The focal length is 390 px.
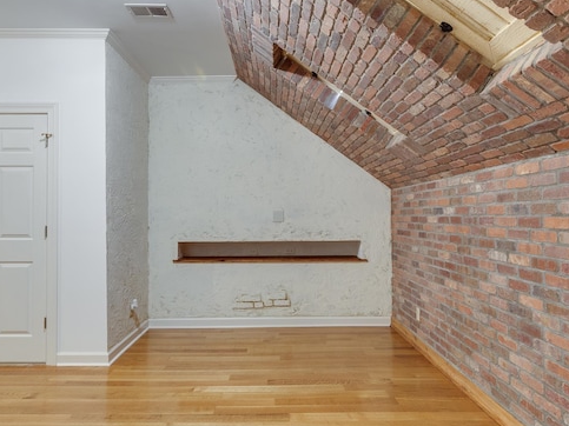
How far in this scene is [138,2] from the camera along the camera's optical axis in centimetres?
264

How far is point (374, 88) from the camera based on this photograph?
90.6 inches

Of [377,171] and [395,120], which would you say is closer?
[395,120]

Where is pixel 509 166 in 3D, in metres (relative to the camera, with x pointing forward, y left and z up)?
(2.09, -1.23, 0.25)

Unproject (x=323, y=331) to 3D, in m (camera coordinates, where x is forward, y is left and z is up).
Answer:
(3.80, -0.39, -1.18)

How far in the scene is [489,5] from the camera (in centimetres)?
147

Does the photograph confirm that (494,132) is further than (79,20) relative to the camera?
No

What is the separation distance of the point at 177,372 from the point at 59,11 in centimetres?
271

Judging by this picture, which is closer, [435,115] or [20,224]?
[435,115]

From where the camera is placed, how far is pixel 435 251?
9.94 feet

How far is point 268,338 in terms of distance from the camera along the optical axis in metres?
3.59

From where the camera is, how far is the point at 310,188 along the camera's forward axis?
4.01 meters

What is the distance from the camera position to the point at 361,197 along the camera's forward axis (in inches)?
159

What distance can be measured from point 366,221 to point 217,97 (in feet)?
6.62

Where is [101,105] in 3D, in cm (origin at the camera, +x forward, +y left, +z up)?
(306, 143, 84)

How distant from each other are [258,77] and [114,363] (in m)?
2.70

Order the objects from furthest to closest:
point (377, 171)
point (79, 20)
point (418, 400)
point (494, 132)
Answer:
1. point (377, 171)
2. point (79, 20)
3. point (418, 400)
4. point (494, 132)

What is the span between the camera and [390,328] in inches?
153

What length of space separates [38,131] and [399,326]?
3.59 meters

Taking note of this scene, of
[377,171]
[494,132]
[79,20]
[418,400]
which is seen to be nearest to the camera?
[494,132]

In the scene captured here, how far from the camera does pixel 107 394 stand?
8.24ft

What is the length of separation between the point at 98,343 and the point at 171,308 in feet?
3.26

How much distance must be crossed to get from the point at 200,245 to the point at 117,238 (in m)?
1.08
